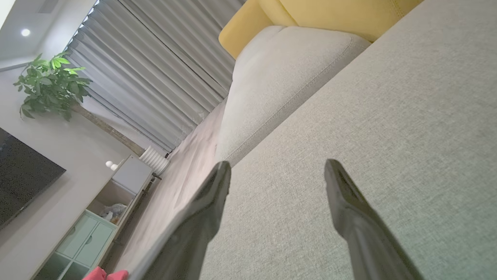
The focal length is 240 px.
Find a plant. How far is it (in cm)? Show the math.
Pixel: (52, 84)
Edge pixels: (29, 117), (67, 67)
Size in pixels = sqrt((67 - 29)^2 + (117 - 67)^2) = 63 px
Real size: about 70.0 cm
Depth = focal length * real size / size in pixels = 240 * 70.0 / 63 = 266.7 cm
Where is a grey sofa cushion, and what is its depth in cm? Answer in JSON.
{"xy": [300, 56], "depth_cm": 74.3}
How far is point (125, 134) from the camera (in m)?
3.476
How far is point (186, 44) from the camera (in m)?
3.313
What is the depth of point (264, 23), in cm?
255.0
